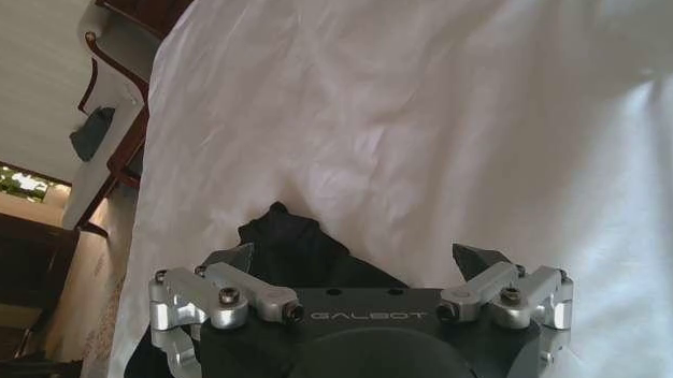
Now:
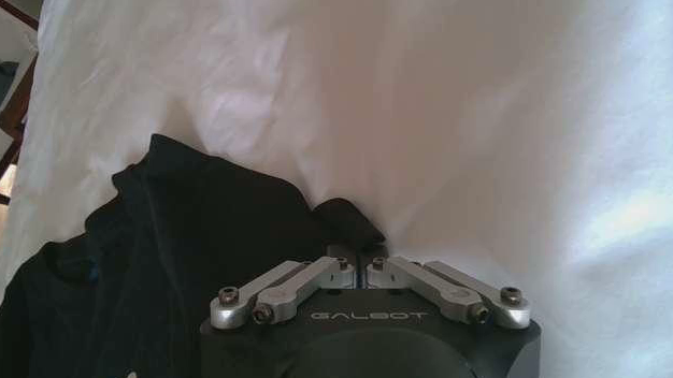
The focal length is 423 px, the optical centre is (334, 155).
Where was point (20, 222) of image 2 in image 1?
[146, 257]
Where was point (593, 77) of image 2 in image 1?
[598, 199]
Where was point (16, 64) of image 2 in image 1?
[113, 110]
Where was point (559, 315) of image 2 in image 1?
[576, 347]
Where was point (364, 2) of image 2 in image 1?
[443, 114]
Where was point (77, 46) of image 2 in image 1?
[191, 112]
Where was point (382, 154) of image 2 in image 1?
[459, 232]
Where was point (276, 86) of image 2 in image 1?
[374, 168]
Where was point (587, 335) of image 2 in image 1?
[593, 361]
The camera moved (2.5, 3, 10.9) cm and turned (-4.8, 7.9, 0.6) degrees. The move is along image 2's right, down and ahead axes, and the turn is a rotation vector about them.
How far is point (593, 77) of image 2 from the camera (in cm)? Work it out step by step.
Match in image 1: (598, 199)
Lens distortion: small
Without the rotation = (598, 199) rotated by (4.8, -7.9, -0.6) degrees = (522, 159)
Disparity in y = 159 − 77 = 82 px
Pixels from centre = 159 − 155 = 4 px
Depth = (focal length × move down − pixels from centre × move ahead) / disparity = (423 × 3 − 4 × 10.9) / 82 = (1269 − 43.6) / 82 = 1225.4 / 82 = 14.9 cm
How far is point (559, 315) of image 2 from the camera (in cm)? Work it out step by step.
Match in image 1: (576, 347)
Lens distortion: small
Without the rotation = (576, 347) rotated by (4.8, -7.9, -0.6) degrees = (499, 293)
Disparity in x = 499 − 559 = -60 px
Pixels from centre = 499 − 334 = 165 px
Depth = (focal length × move right − pixels from centre × move ahead) / disparity = (423 × 2.5 − 165 × 10.9) / (-60) = (1057.5 − 1798.5) / (-60) = -741 / (-60) = 12.3 cm
